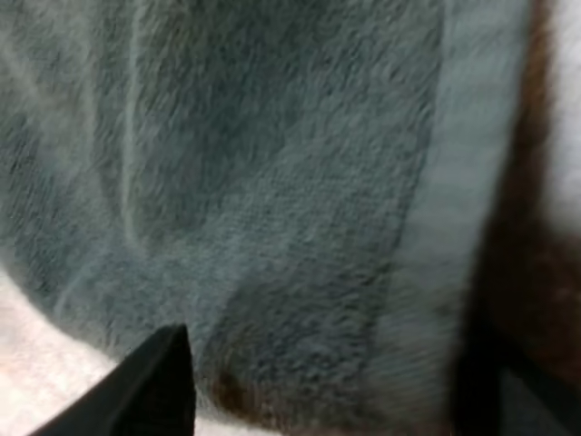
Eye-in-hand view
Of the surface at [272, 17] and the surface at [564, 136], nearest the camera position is the surface at [564, 136].
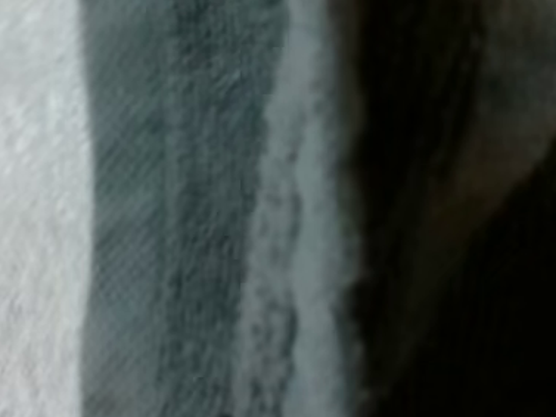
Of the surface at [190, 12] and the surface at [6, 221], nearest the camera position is the surface at [190, 12].
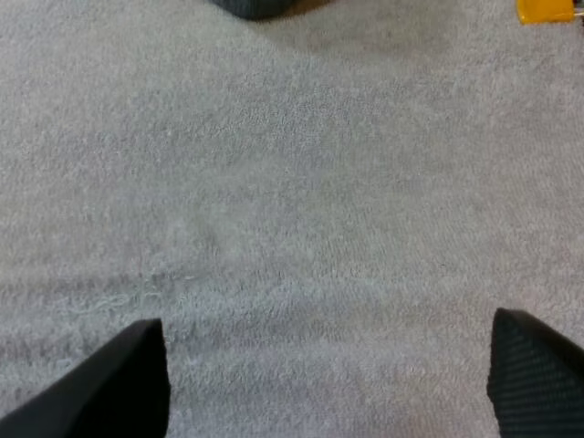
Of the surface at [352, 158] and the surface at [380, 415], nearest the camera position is the surface at [380, 415].
